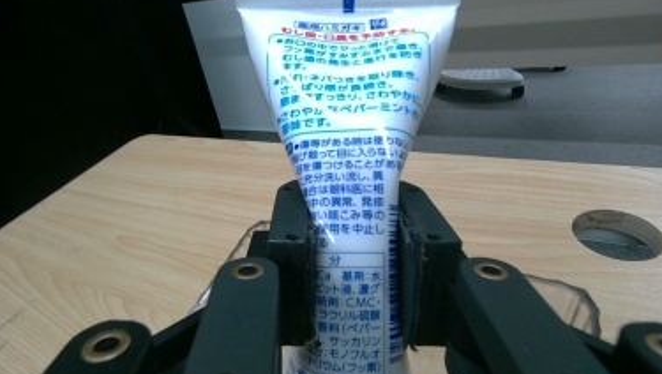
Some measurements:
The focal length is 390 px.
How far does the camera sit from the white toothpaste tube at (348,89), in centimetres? 9.4 cm
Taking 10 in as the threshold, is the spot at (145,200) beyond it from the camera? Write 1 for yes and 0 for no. 1
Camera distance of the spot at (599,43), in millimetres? 1105 mm
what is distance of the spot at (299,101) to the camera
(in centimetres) 9.4 cm
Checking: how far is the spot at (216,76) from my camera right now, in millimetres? 1422 mm
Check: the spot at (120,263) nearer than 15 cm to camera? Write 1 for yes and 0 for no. 0
